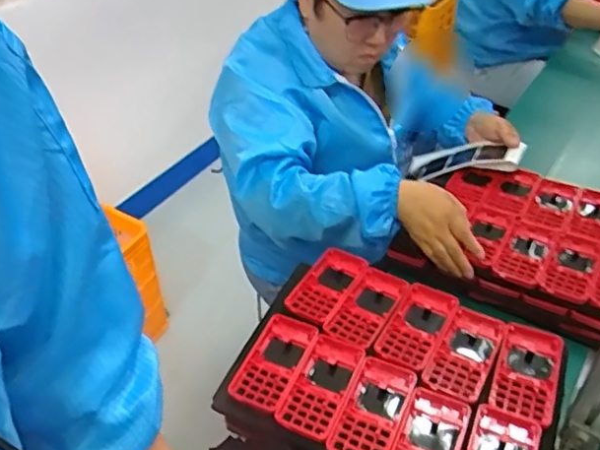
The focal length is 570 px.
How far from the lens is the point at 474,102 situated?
3.689ft

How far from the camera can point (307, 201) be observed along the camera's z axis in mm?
858

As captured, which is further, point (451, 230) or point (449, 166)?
point (449, 166)

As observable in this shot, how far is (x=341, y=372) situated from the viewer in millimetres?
664

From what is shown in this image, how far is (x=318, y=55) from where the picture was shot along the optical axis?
0.949 m

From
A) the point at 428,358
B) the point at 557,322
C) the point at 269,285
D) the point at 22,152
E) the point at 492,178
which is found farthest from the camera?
the point at 269,285

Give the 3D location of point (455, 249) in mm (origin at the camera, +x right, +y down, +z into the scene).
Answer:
(222, 36, 823)

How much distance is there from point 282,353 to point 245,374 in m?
0.070

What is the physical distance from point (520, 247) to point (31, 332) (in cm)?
71.8

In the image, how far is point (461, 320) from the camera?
715mm

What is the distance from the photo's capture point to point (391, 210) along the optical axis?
2.737 feet

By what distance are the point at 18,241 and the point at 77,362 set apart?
14.3cm

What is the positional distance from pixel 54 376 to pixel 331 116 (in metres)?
0.667

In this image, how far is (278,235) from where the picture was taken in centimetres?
92.9

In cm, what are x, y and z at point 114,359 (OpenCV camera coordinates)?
(-14.3, 10.4, 43.1)

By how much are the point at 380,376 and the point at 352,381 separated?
33mm

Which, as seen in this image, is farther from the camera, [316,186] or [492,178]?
[492,178]

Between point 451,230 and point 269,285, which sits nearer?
point 451,230

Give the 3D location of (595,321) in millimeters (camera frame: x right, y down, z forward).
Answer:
(400, 131, 785)

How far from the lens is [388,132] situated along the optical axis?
1.033 meters

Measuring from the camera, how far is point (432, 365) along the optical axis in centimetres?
67.0

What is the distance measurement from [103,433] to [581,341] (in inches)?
26.59

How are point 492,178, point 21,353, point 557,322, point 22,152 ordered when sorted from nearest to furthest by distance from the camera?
point 22,152 → point 21,353 → point 557,322 → point 492,178
